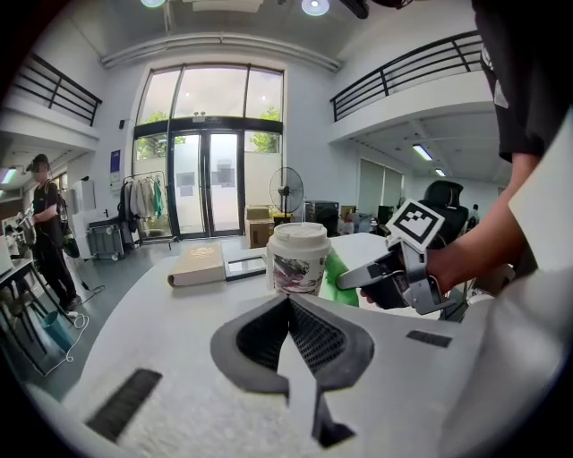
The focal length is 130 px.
How far is the spot at x=212, y=145 from the spot at x=408, y=279, in meters?
3.43 m
How far is the spot at x=370, y=197 from the spot at x=272, y=175, in meters?
3.28 m
How far is the spot at x=179, y=155 from the spot at x=307, y=121, in meters?
3.01 m
Looking from the camera, how much further away is the spot at x=364, y=188 than the spot at x=212, y=145, in meters?
1.46 m
Could you estimate how far the spot at x=179, y=155 is from the camera, in meters?
2.20 m
